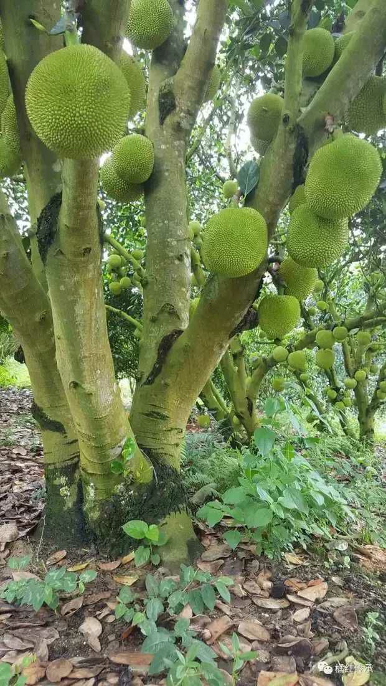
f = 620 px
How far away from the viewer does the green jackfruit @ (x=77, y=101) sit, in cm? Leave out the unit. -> 139.3
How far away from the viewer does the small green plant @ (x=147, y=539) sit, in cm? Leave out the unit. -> 213.5
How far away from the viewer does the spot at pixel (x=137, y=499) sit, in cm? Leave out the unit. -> 228.0
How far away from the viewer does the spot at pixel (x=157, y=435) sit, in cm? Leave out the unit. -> 247.8
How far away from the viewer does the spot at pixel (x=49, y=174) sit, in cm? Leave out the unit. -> 208.4
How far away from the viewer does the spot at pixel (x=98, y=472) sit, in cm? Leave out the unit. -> 223.9
